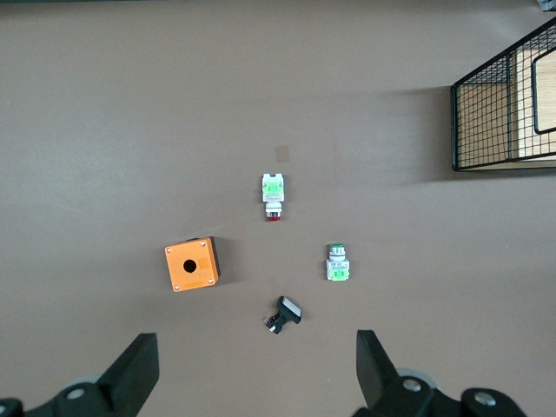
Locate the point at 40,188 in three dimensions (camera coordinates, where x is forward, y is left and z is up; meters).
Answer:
(0.610, 0.439, 0.043)

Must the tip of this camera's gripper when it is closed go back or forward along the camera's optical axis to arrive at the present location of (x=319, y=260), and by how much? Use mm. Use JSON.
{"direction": "forward", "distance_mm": 459}

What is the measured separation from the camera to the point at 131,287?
62.0cm

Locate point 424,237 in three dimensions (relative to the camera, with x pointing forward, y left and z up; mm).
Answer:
(625, -268, -47)

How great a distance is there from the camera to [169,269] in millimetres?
560

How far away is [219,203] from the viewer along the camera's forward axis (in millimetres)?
617

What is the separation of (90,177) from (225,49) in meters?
0.338

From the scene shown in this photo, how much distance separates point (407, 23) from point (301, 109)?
0.812 ft

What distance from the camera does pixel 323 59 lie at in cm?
60.9

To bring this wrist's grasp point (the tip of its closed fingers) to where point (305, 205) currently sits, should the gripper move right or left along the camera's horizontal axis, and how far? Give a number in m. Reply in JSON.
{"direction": "right", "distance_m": 0.056}

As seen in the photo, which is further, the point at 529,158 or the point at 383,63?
the point at 383,63

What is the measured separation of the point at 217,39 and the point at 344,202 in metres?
0.375

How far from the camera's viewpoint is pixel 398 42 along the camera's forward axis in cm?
60.9

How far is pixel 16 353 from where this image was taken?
2.040 ft

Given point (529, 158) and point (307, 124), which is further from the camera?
point (307, 124)

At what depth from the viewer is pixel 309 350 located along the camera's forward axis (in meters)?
0.630

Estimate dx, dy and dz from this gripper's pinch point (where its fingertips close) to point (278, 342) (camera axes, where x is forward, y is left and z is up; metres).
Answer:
(0.465, -0.006, -0.182)

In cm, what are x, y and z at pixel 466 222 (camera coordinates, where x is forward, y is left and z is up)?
(62.5, -34.8, -2.0)

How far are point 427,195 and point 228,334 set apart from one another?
453mm

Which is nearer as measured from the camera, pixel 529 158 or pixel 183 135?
pixel 529 158

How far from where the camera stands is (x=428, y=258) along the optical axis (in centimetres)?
62.6

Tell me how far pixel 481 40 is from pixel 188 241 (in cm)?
65.3

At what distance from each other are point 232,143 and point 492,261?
1.748 feet

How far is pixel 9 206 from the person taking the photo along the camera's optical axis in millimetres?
610

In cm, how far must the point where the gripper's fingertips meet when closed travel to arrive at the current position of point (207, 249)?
40.8
